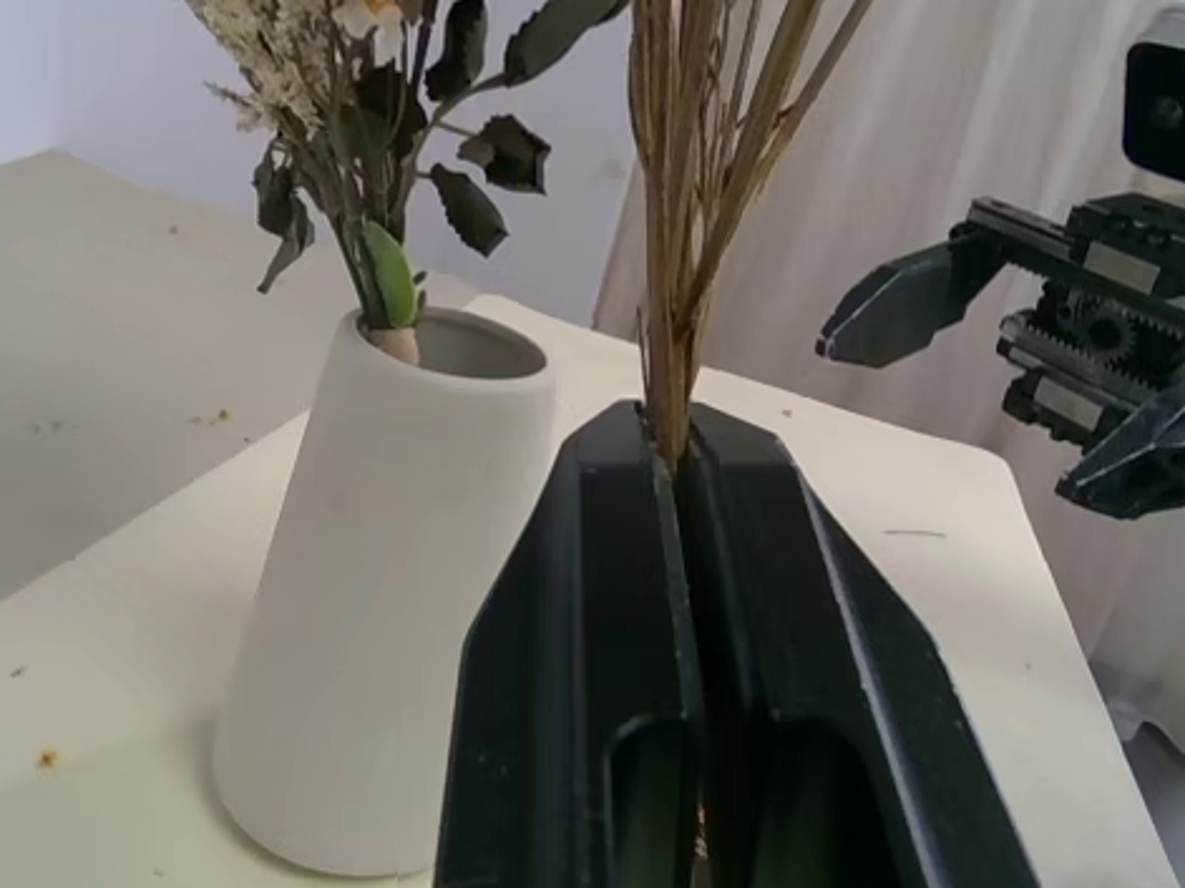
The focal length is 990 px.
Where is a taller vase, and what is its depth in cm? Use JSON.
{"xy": [421, 466], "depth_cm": 22.6}
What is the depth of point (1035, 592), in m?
0.520
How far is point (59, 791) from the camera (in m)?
0.262
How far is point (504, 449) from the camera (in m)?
0.233
